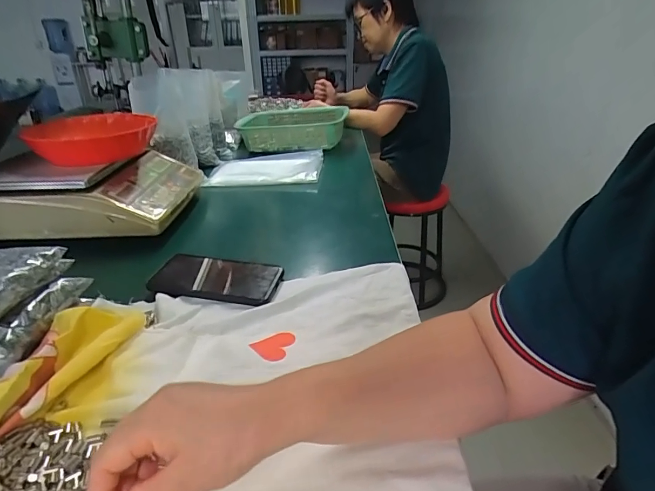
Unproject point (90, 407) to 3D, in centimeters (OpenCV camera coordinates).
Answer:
(-20.7, 14.2, 36.4)

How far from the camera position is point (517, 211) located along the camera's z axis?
6.020ft

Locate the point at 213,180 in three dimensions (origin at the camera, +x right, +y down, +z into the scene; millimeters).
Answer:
(-256, -145, 931)

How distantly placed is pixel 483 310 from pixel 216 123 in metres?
0.968

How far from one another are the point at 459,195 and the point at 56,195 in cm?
141.3

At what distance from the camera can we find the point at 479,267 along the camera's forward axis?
1808mm

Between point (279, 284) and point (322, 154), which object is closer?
point (279, 284)

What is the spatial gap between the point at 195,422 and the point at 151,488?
0.138 feet

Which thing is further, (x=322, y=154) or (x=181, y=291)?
(x=322, y=154)

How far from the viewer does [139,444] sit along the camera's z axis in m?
0.243

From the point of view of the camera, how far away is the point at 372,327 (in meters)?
0.454

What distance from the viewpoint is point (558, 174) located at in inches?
73.73

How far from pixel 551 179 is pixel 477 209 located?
0.418m

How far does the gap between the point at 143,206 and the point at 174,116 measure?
38.4cm

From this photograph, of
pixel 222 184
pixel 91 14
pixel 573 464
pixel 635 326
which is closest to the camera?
pixel 635 326

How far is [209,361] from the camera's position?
0.416 metres

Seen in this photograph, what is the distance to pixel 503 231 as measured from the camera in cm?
182.9

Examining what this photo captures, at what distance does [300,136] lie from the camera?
3.581ft

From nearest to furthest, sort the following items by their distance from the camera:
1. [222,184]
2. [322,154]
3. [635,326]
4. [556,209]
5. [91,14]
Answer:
[635,326] < [222,184] < [322,154] < [91,14] < [556,209]

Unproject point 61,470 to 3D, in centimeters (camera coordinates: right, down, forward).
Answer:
(-19.8, 16.8, 31.1)

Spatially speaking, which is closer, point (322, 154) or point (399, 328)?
point (399, 328)

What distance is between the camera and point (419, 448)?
0.322 m

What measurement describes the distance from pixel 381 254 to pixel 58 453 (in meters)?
0.416
